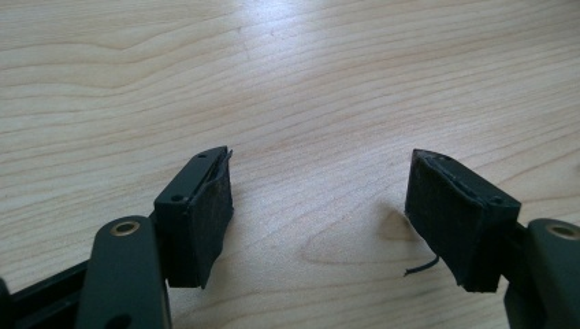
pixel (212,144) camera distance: 12.1 cm
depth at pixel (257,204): 10.9 cm
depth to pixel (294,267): 9.9 cm
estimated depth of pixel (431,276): 9.9 cm
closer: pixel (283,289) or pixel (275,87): pixel (283,289)
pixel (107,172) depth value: 11.3 cm
